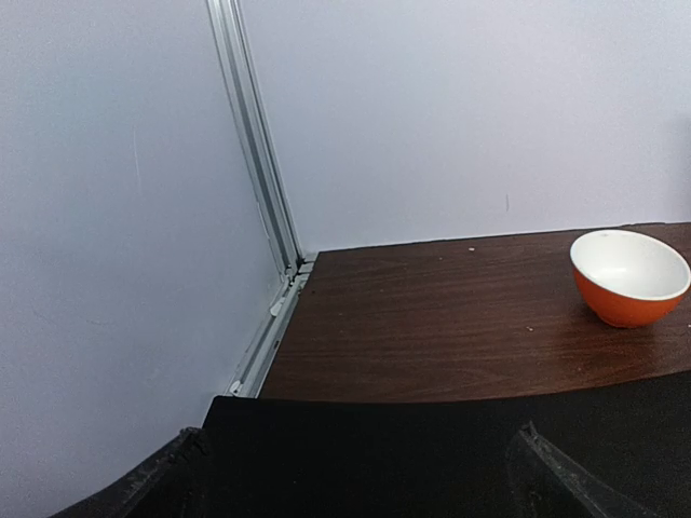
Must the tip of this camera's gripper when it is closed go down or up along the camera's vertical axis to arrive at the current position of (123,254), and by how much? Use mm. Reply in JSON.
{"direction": "up", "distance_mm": 64}

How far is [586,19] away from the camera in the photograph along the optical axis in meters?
0.307

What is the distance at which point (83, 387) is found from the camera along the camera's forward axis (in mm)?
170

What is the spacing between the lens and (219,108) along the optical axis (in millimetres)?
367

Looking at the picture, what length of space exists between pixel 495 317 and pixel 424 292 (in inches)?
3.19

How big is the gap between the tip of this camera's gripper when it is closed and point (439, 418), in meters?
0.156

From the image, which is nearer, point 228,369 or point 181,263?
point 181,263

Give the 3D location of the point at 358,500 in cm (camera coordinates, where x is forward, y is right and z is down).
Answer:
(18.8, 0.2, 13.8)

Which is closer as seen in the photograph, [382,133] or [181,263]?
[181,263]

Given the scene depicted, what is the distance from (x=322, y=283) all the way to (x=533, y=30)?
0.401 metres

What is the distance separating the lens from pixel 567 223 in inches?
17.38

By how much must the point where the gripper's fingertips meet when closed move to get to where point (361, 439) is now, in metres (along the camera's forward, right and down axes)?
(0.134, 0.002, 0.062)

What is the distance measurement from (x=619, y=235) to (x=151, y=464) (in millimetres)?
390

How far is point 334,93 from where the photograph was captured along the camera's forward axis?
1.348 ft

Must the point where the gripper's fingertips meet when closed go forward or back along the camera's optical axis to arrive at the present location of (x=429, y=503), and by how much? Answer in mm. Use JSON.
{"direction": "forward", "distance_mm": 85}

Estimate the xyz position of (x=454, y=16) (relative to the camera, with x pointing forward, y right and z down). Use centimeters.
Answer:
(34.1, 11.4, -29.4)

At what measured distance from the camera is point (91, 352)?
18.4 centimetres

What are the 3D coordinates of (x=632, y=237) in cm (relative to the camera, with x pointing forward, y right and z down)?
(28.6, 27.2, -3.2)

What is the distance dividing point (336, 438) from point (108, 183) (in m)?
0.240

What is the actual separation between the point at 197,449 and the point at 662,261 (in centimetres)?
37.7

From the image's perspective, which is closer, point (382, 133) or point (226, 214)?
point (226, 214)

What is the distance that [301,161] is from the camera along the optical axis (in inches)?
18.30

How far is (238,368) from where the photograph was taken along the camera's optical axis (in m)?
0.368

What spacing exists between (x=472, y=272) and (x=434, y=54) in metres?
0.259

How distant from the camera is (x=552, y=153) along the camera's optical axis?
0.403 meters
